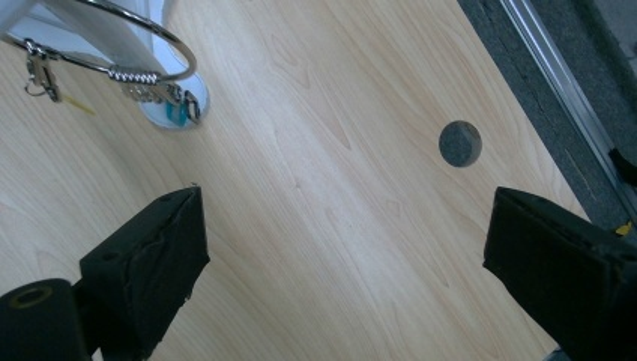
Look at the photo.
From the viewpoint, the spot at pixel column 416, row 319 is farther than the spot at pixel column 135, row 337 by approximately 27.5 centimeters.
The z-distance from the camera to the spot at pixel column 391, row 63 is 33.0 centimeters.
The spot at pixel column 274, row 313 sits 30.9 centimeters from the camera.
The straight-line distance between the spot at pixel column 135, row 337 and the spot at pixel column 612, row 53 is 153.5 centimeters.
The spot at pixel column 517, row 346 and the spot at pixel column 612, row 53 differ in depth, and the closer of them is the spot at pixel column 517, row 346.
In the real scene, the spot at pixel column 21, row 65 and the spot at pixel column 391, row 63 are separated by 32.8 centimeters, point to point.
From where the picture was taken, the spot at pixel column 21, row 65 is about 27.2 centimeters away.
